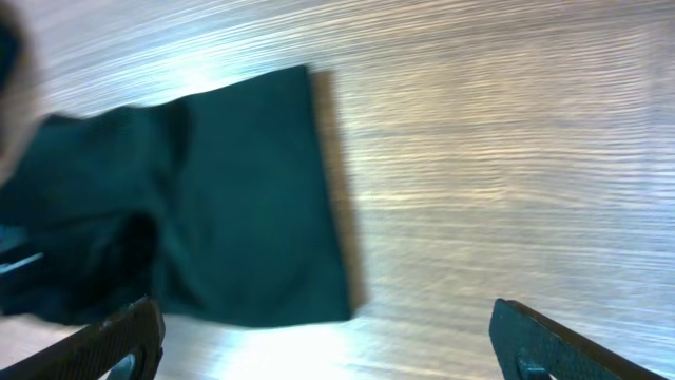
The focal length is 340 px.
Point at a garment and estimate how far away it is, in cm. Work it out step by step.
Location: (165, 196)
Opposite edges: (139, 108), (176, 313)
Apparent size = sqrt((176 - 139)**2 + (313 - 108)**2) = 208 px
Real size ~ 18.9 cm
Distance from the camera = focal length * real size / apparent size = 340 * 18.9 / 208 = 30.9 cm
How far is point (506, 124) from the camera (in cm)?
21.7
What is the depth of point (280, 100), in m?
0.26
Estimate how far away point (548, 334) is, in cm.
7.2
